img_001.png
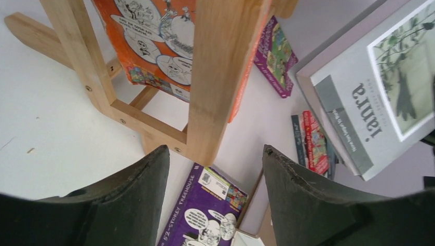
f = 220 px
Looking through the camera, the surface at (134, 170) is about 3.9 inches away.
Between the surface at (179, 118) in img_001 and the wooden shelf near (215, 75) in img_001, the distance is 8.7 inches.
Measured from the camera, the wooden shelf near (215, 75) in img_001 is 5.2 inches away.
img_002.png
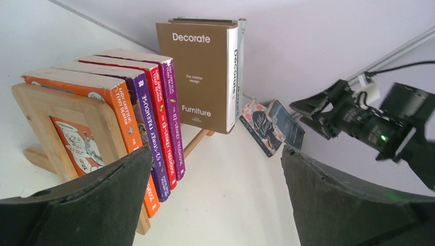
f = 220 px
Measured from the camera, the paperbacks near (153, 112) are 11.0 inches away.
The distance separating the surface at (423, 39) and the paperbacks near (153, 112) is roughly 37.5 inches.
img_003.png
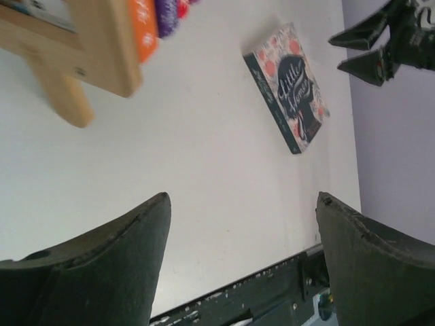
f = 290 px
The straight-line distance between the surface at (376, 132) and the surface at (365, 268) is 32.1 inches.
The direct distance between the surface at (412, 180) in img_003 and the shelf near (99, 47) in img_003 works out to 31.8 inches.
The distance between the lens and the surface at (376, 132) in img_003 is 30.8 inches.
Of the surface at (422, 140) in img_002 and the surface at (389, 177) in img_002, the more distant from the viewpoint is the surface at (389, 177) in img_002.
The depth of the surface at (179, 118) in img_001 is 13.6 inches.
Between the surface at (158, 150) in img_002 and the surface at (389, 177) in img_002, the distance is 31.1 inches.
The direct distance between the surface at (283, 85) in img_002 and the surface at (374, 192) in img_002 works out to 34.2 inches.
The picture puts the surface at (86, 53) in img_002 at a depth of 19.8 inches.
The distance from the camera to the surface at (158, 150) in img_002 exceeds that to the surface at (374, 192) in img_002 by 8.6 inches.
